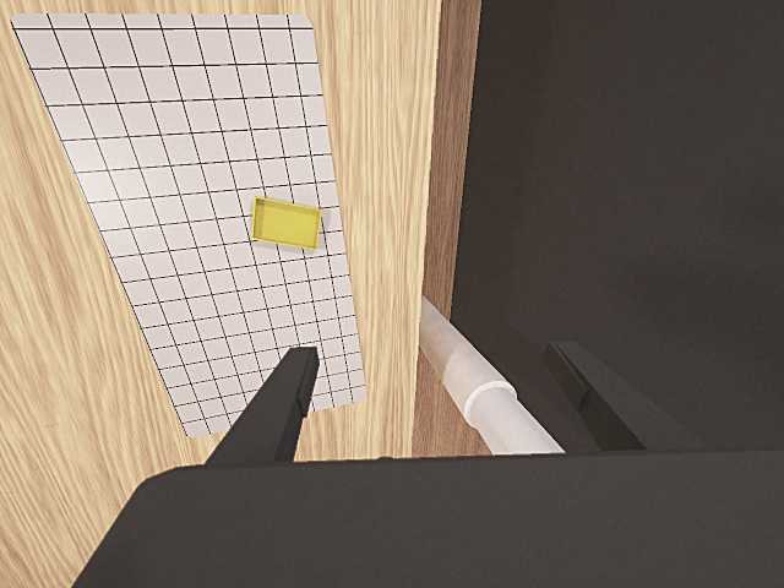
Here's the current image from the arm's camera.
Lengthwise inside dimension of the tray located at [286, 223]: 66 mm
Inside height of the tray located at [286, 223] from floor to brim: 8 mm
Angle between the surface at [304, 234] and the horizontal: 0°
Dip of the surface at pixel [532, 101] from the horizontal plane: 90°
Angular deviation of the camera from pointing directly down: 22°
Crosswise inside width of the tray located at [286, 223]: 42 mm
